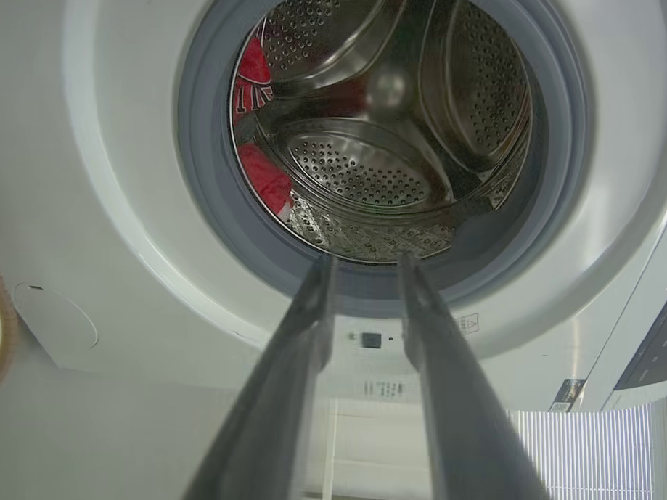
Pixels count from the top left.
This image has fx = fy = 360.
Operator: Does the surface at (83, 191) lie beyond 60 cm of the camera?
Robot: no
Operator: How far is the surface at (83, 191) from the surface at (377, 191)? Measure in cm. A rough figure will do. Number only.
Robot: 52
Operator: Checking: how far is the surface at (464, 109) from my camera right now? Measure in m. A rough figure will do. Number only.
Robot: 0.60
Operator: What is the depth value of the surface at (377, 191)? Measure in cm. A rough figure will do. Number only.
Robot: 75
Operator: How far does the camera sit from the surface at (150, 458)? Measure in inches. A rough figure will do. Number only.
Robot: 31
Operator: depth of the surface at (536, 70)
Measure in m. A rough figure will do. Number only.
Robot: 0.24
